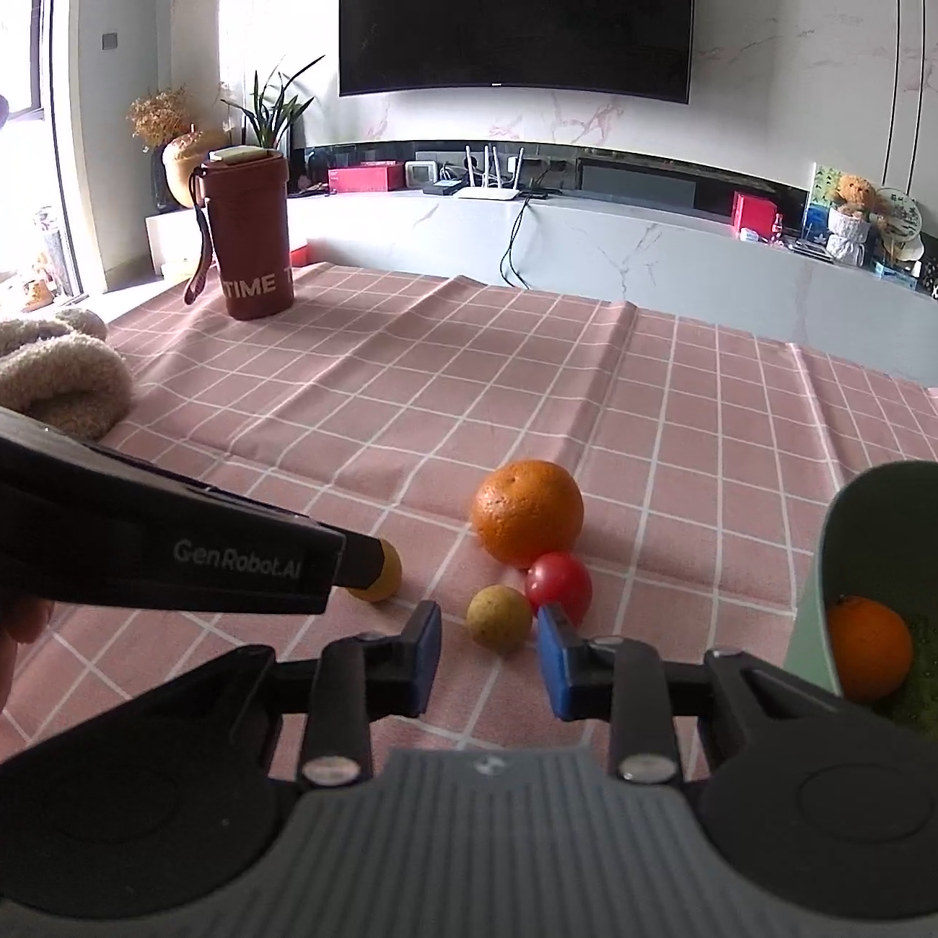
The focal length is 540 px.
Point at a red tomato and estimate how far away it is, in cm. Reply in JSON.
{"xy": [559, 586], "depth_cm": 19.5}
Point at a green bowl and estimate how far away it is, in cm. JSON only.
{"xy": [882, 520], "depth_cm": 16.4}
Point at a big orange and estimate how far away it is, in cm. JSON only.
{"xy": [527, 513], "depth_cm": 20.9}
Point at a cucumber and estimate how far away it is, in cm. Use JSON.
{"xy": [929, 682], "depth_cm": 12.6}
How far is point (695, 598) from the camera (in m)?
0.216
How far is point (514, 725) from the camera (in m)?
0.171
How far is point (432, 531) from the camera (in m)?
0.245
